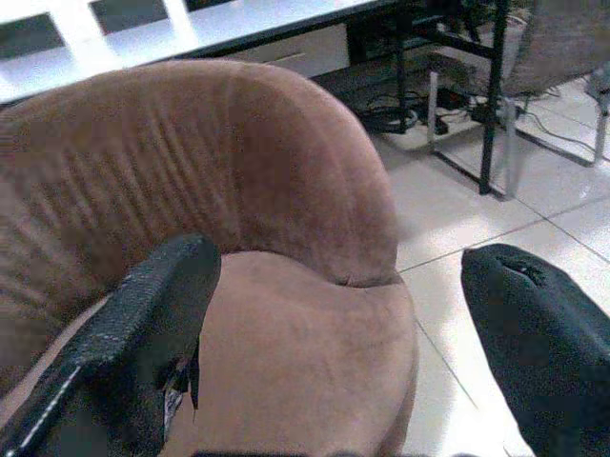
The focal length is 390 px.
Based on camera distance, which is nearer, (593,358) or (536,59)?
(593,358)

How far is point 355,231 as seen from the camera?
0.614 m

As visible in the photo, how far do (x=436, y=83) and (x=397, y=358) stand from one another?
3.968ft

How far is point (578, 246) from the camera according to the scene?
113.8 centimetres

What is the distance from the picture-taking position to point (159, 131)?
0.724 metres

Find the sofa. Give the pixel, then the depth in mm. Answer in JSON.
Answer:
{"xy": [239, 237], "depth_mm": 797}

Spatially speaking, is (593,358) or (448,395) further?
(448,395)

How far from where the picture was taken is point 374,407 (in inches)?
20.87

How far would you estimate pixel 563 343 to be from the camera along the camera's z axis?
65mm

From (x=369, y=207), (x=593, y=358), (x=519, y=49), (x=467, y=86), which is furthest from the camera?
(x=467, y=86)

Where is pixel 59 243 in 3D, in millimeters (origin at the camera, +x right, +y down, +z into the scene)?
(-462, 27, 720)

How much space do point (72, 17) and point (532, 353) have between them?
5.260ft

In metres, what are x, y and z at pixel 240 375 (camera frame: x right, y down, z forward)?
(-0.098, 0.212, 0.563)

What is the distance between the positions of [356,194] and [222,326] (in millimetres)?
306

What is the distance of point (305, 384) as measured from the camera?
1.786ft

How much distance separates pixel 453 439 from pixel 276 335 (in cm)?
48.1

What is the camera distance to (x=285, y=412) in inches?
20.37

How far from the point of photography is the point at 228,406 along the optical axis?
1.743 ft
